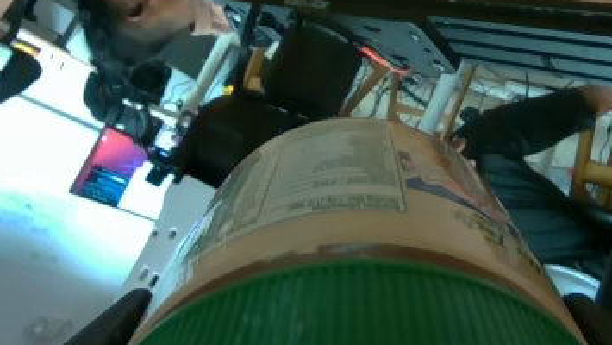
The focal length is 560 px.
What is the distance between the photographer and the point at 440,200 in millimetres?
79

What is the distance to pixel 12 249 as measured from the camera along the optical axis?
360.6 cm

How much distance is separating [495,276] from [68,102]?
3.84m

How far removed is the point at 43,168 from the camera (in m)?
3.60

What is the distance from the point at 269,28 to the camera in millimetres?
413

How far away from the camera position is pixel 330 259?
67mm

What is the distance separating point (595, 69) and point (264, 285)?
29.3 cm

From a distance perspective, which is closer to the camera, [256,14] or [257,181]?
[257,181]

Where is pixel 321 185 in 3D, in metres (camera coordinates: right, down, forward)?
(0.002, 0.002, 0.083)

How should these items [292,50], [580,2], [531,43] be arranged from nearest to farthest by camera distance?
1. [580,2]
2. [531,43]
3. [292,50]

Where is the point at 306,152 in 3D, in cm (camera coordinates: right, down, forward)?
(0.0, -0.3, 9.5)

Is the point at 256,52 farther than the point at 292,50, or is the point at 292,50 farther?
the point at 256,52

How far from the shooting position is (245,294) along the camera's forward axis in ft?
0.22

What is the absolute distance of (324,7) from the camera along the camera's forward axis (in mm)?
387

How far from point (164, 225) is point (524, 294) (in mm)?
328

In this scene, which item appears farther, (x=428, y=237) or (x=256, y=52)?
(x=256, y=52)

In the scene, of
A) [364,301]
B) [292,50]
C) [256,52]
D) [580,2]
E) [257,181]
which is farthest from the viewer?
[256,52]

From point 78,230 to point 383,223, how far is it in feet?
13.04

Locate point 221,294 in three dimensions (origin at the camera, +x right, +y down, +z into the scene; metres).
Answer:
(-0.010, 0.014, 0.069)

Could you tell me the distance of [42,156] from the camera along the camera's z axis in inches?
141.25

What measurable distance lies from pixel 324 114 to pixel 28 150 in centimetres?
355.3

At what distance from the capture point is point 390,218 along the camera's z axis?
73 mm

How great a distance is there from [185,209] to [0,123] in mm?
3529
